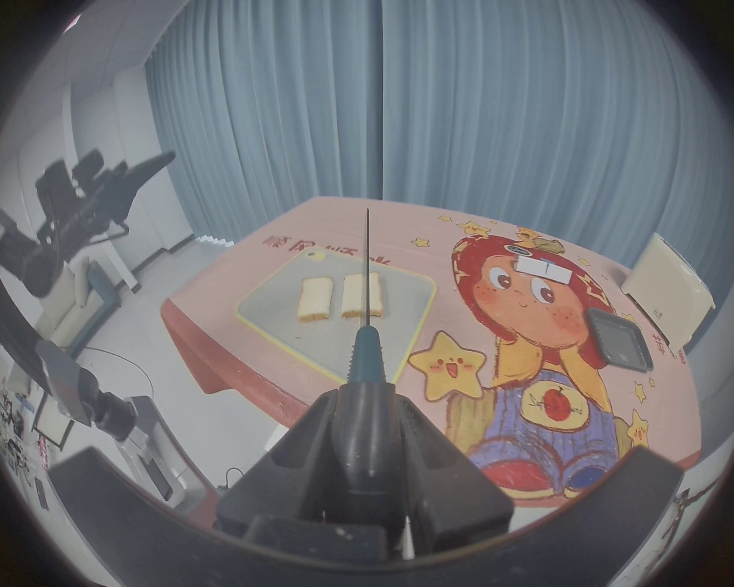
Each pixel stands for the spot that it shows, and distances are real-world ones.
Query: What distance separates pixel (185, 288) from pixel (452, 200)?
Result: The distance from pixel (185, 288) to pixel (452, 200) is 113.7 cm.
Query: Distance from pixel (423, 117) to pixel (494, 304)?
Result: Pixel (423, 117) lies at a distance from pixel (494, 304) of about 94.4 cm.
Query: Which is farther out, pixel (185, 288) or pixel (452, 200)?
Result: As for pixel (185, 288) and pixel (452, 200), the farther away is pixel (452, 200).
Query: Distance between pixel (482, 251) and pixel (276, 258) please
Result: A straight line from pixel (482, 251) to pixel (276, 258) would be 41.0 cm long.
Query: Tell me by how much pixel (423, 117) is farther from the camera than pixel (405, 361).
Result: The depth of pixel (423, 117) exceeds that of pixel (405, 361) by 50.0 cm.
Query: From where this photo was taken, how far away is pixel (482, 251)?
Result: Along the camera's viewing axis, pixel (482, 251) is 35.9 cm out.
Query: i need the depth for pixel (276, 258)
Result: From where the picture was taken, pixel (276, 258) is about 37.0 cm away.
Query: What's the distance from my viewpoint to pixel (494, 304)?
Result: The depth of pixel (494, 304) is 25.9 cm.
